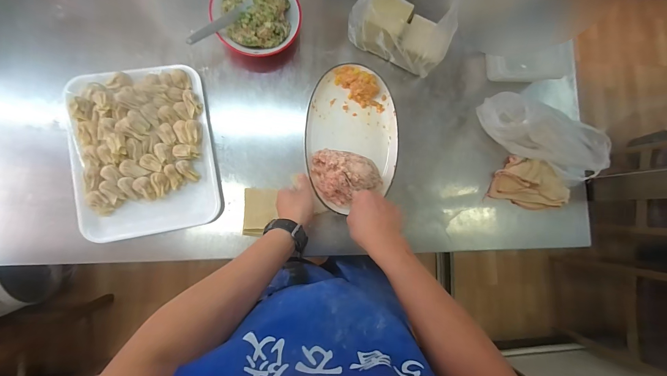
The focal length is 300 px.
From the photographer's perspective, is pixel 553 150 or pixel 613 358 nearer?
pixel 553 150

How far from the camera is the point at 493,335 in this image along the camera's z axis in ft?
5.463

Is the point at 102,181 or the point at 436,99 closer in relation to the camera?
the point at 102,181

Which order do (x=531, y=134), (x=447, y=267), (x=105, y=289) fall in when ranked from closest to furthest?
(x=531, y=134) → (x=105, y=289) → (x=447, y=267)

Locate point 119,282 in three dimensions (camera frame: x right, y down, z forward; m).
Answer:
(-0.955, 0.420, 1.334)

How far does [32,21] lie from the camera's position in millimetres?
596

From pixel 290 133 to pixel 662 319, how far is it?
5.252ft

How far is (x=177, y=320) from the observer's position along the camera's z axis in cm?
33.0

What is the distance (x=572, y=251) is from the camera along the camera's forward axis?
169.1cm

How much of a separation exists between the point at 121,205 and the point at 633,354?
6.395 feet

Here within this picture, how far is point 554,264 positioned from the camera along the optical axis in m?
1.809

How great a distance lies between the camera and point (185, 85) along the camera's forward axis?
1.968 feet

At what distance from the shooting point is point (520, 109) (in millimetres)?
650

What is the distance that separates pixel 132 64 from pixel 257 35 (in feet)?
0.898

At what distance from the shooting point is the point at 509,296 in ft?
5.330

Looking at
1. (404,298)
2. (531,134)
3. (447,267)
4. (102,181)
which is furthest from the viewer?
(447,267)

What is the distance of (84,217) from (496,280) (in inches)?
70.14

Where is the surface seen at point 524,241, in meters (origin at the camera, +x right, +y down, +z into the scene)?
(0.446, 0.125, 0.697)

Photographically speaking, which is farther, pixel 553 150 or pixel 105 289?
pixel 105 289

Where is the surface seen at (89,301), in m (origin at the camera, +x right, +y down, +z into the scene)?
(-1.015, 0.473, 1.243)

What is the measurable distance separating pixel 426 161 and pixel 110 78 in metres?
0.667

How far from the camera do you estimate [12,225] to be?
1.905 ft

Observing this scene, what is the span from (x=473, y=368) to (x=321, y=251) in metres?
0.366
